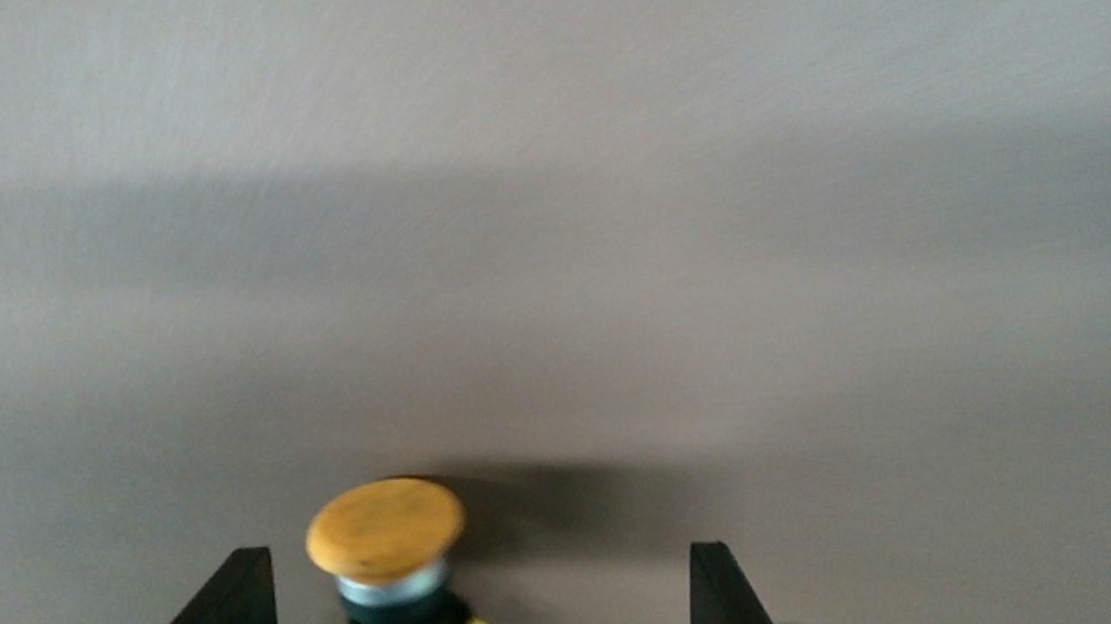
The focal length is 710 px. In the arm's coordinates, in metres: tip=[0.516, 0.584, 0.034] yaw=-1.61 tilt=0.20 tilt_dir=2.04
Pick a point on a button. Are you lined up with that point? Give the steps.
Button: pixel (390, 573)
Where the gripper would land: (512, 484)
Error right in the image: about -0.025 m
Error up in the image: about -0.010 m
Image right, in the arm's axes = (cos(yaw), sin(yaw)) = (cos(-1.61), sin(-1.61)) = (-0.039, -0.999)
Image up, in the arm's axes = (-sin(yaw), cos(yaw)) = (0.999, -0.039)
Move = error right * image right + error up * image up = -0.025 * (-0.039, -0.999) + (-0.010) * (0.999, -0.039) = (-0.009, 0.025) m
Target = tip + move = (0.516, 0.584) + (-0.009, 0.025) = (0.507, 0.609) m
Distance to move = sqrt((-0.009)^2 + 0.025^2) = 0.027 m
Lined up (within 0.02 m)? 0.027 >= 0.02, so no
